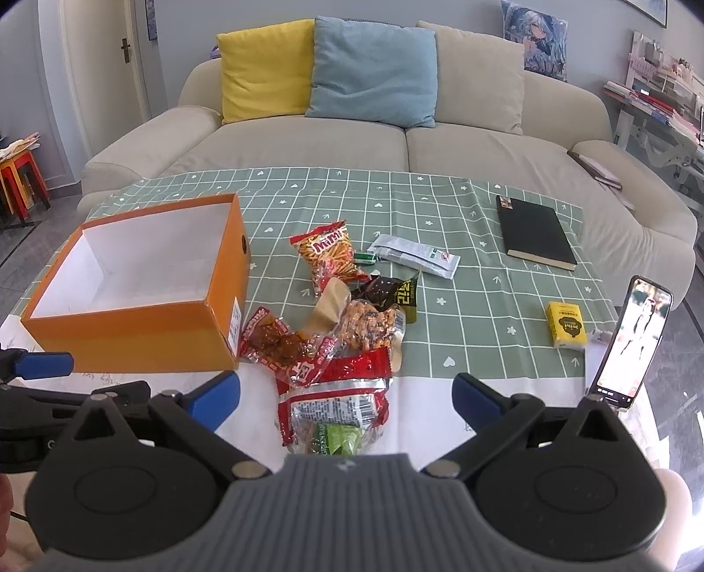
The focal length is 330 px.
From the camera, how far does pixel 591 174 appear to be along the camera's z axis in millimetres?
810

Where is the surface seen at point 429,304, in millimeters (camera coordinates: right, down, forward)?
(112, 10, 441)

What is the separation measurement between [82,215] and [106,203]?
198 mm

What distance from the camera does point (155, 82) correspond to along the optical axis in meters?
2.079

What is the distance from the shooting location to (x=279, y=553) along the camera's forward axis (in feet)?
0.117

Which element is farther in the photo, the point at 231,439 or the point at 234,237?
the point at 234,237

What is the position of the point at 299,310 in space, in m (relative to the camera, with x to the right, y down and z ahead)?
(-0.063, 0.017, 0.436)

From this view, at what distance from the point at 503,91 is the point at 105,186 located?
55.02 inches

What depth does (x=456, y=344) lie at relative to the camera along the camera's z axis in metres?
0.396

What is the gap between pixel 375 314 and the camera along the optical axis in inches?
14.77

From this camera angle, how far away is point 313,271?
1.477 ft

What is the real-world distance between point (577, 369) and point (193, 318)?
0.470 meters

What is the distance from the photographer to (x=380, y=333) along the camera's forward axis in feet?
1.191

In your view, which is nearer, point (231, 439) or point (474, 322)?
point (231, 439)

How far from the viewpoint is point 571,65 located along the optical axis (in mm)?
959

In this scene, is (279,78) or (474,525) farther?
(279,78)

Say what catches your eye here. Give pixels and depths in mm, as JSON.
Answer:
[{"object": "sofa", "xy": [308, 145], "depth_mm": 843}, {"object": "orange box", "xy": [132, 286], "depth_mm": 468}]

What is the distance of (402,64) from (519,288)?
2.896 feet
